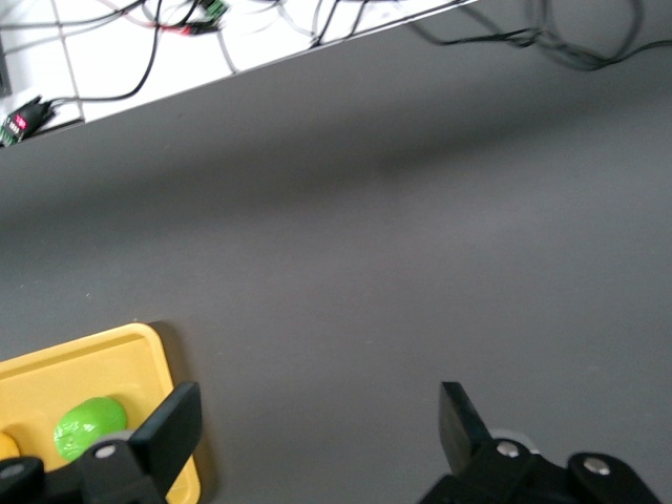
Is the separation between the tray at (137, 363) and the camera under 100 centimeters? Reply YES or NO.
YES

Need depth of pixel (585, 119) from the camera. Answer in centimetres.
Close to 53 centimeters.

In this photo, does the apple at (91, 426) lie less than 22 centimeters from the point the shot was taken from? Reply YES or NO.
NO

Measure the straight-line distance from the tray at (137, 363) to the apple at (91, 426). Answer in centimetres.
Around 9 centimeters, point to point.

